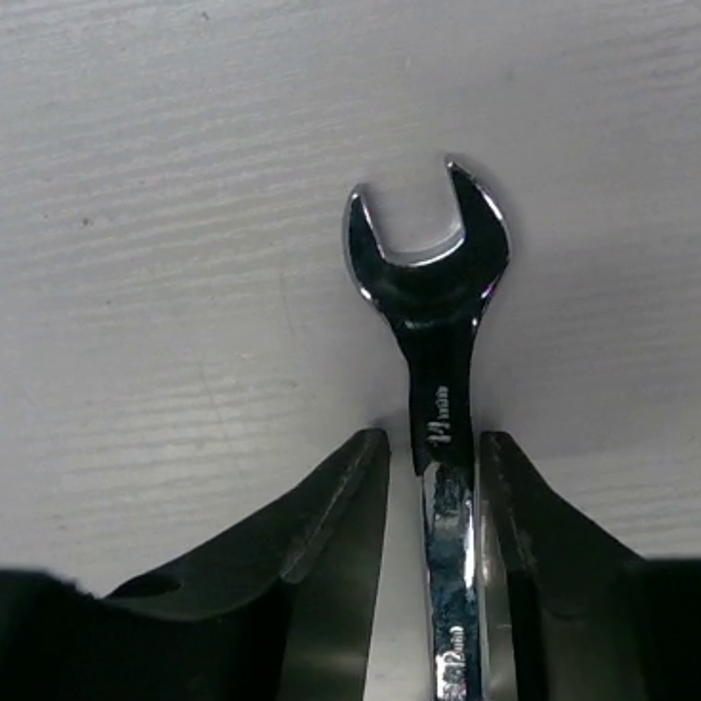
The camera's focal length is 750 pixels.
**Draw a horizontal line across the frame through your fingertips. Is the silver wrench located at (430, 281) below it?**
no

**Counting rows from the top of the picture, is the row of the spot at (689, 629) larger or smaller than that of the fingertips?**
larger

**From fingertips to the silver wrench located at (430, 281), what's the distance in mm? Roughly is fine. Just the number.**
37

